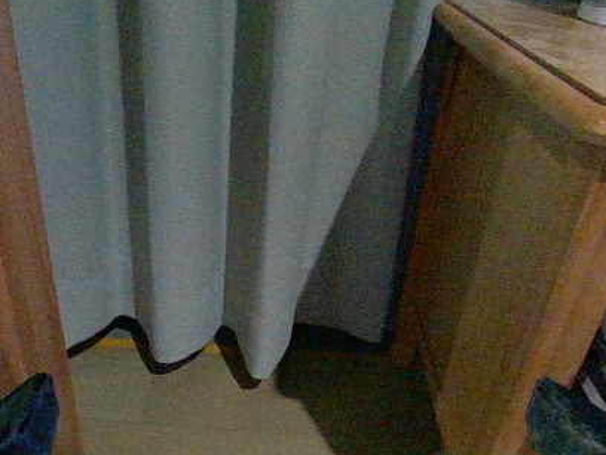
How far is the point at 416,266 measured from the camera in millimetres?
784

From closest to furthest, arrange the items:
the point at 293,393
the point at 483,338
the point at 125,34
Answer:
the point at 483,338 → the point at 125,34 → the point at 293,393

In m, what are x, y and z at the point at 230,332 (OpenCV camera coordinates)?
(-0.115, 0.167, 0.933)

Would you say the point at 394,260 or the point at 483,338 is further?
the point at 394,260

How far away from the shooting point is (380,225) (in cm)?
78.8

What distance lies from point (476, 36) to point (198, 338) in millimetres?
530

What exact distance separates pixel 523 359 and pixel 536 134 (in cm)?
15.8

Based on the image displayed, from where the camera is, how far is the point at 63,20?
0.606 meters

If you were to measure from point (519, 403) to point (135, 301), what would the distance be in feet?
1.846

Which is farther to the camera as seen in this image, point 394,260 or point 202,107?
point 394,260

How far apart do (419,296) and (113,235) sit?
1.344 feet

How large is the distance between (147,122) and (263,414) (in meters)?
0.407

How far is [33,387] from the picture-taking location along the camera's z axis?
0.088 meters

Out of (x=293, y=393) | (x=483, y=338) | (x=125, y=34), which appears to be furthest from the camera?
(x=293, y=393)

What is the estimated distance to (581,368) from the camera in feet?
1.395

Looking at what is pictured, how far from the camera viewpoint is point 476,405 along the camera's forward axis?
517 millimetres

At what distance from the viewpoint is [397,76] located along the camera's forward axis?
0.699 m

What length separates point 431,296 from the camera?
712 mm

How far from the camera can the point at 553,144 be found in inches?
16.30

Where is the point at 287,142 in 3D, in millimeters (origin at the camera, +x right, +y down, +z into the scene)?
(-19, -94, 674)

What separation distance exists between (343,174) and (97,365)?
1.472 feet

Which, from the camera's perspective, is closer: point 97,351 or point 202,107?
point 202,107

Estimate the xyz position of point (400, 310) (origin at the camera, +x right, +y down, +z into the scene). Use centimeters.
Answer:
(13.5, 11.7, 84.6)
